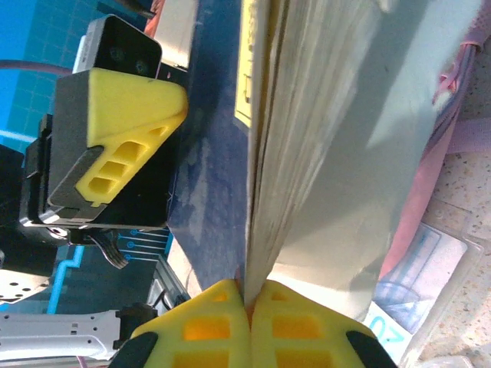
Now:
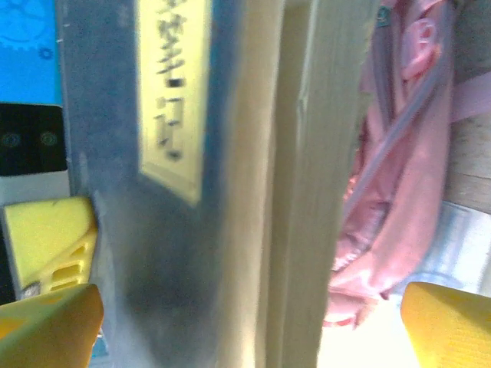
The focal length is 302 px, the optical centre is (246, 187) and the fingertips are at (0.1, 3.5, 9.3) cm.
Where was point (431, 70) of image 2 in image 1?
[446, 99]
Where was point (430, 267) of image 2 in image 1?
[394, 279]
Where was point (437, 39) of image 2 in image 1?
[457, 76]
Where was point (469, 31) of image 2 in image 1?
[473, 78]
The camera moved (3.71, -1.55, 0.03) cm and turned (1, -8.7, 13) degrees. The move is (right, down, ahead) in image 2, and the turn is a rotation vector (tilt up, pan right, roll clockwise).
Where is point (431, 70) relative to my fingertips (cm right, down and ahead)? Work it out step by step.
Same point in image 1: (446, 99)
Lens distortion: small
Without the rotation = (446, 99) rotated by (-1, 8.7, -13) degrees = (489, 42)
Shift in x = 489 − 431 = 58 px
Pixels from centre = 489 − 246 = 243 px
Depth = (focal length × move right − pixels from centre × move ahead) ÷ shift = (302 × 3.71 − 243 × 0.03) ÷ 58 = (1120.42 − 7.29) ÷ 58 = 1113.13 ÷ 58 = 19.2 cm
Right of the camera ≈ 12.0 cm
Down from the camera ≈ -7.5 cm
Offset = (right, down, depth) − fingertips = (12.0, -7.5, 19.2) − (0.1, 3.5, 9.3) = (11.9, -11.0, 9.9) cm
Between the fingers? no
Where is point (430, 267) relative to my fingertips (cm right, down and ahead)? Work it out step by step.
Same point in image 1: (394, 279)
Lens distortion: small
Without the rotation = (394, 279) rotated by (-1, 8.7, -13) degrees = (477, 249)
Shift in x = 477 − 430 = 47 px
Pixels from centre = 477 − 246 = 231 px
Depth = (focal length × move right − pixels from centre × move ahead) ÷ shift = (302 × 3.71 − 231 × 0.03) ÷ 47 = (1120.42 − 6.93) ÷ 47 = 1113.49 ÷ 47 = 23.7 cm
Right of the camera ≈ 14.6 cm
Down from the camera ≈ 6.4 cm
Offset = (right, down, depth) − fingertips = (14.6, 6.4, 23.7) − (0.1, 3.5, 9.3) = (14.5, 2.9, 14.4) cm
Between the fingers? no
